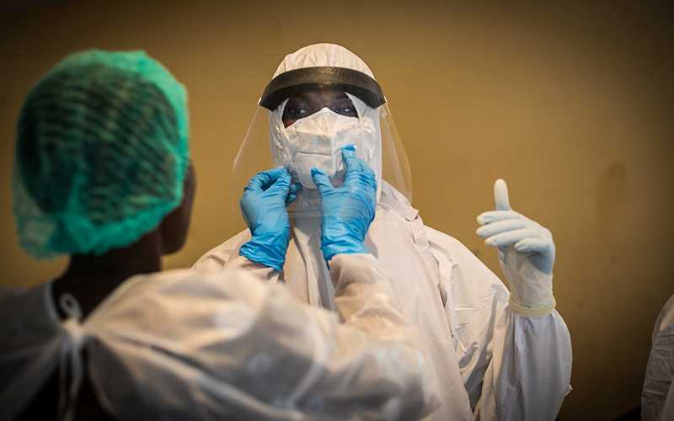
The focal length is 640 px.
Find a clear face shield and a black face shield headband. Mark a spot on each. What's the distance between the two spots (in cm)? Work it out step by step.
Clear face shield: at (321, 133), depth ≈ 98.9 cm
Black face shield headband: at (322, 82), depth ≈ 101.9 cm
Offset in the image plane ≈ 8.5 cm
Depth offset = 101.9 - 98.9 = 3.0 cm
Straight-line distance = √(offset in the image plane² + depth offset²) = √(8.5² + 3.0²) = 9.0 cm
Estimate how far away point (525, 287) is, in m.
0.931
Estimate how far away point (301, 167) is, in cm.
100.3
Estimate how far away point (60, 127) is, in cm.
61.6
